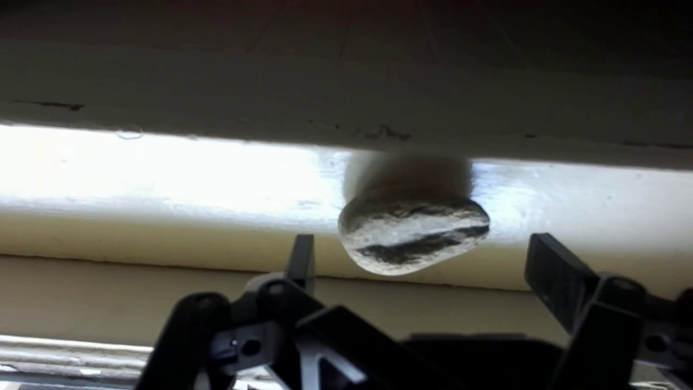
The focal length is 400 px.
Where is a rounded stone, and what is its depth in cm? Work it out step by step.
Location: (410, 226)
Edge pixels: (340, 237), (489, 220)
Apparent size = sqrt((489 - 340)**2 + (237 - 220)**2) = 150 px
Real size ~ 5.9 cm
Depth = focal length * real size / apparent size = 400 * 5.9 / 150 = 15.7 cm
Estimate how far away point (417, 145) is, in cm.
16.3
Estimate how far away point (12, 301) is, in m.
0.198
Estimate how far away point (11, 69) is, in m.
0.217
